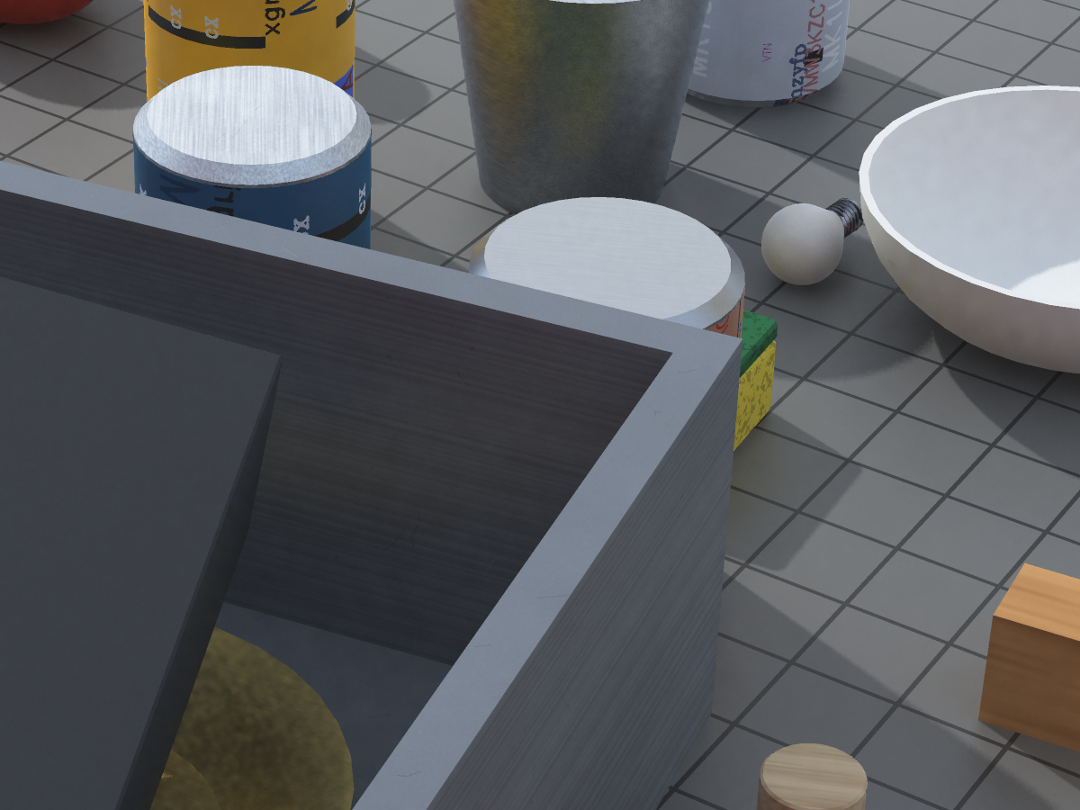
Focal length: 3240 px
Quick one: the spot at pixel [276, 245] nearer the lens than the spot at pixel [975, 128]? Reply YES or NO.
YES.
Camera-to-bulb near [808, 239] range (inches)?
41.4 inches.
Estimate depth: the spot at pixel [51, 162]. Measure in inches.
44.1 inches.
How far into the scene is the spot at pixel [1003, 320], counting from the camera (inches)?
38.8 inches.
